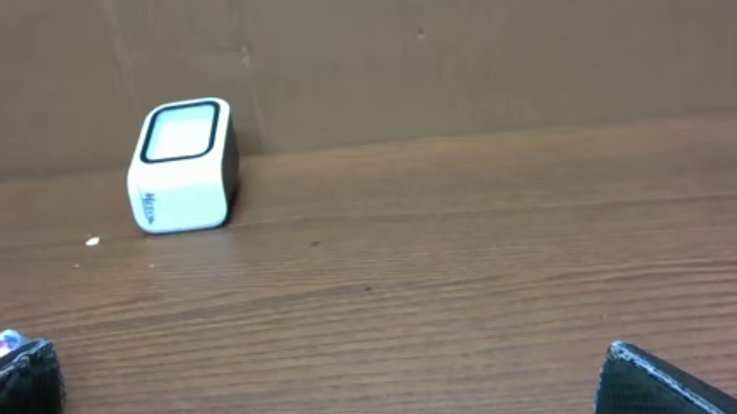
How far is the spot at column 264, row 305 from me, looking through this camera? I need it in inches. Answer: Looks like 16.1 in.
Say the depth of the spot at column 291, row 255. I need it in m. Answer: Looks like 0.461 m.
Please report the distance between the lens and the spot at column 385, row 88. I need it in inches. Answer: Approximately 24.1 in.
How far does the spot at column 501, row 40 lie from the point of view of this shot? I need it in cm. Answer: Maybe 58.0 cm.
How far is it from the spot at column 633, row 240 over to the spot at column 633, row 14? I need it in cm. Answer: Estimated: 26.4 cm.
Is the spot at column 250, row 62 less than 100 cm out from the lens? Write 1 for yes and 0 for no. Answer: 1
